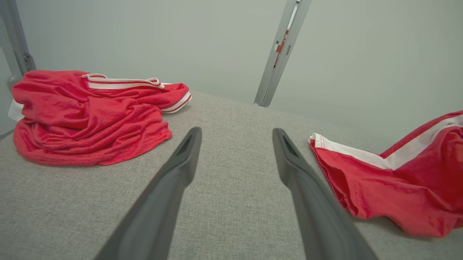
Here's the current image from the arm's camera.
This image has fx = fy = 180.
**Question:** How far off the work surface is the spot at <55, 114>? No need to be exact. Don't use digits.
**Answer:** three centimetres

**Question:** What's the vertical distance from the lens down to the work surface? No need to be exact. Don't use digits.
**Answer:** nineteen centimetres

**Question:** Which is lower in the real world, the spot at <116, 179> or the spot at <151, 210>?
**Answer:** the spot at <116, 179>

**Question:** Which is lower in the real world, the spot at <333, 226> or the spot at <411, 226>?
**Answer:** the spot at <411, 226>

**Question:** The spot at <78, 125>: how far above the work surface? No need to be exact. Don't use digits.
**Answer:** two centimetres

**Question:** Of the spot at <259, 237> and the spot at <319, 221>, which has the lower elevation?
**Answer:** the spot at <259, 237>

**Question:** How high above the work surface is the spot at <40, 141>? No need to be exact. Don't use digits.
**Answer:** two centimetres

